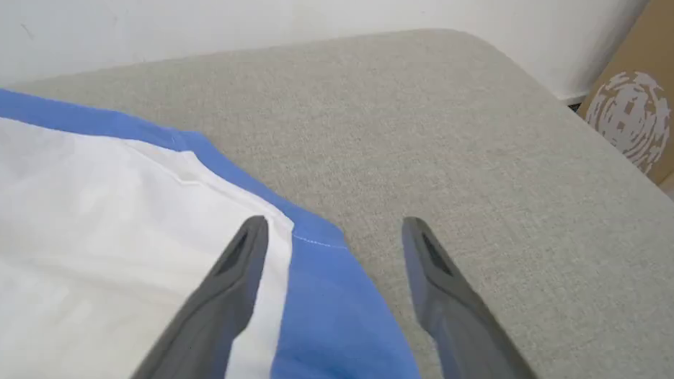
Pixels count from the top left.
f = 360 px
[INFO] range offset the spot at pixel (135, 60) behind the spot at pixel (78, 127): 26.7cm
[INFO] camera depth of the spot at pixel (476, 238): 22.7cm
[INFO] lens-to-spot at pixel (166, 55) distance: 51.2cm
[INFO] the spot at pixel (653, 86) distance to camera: 64.2cm
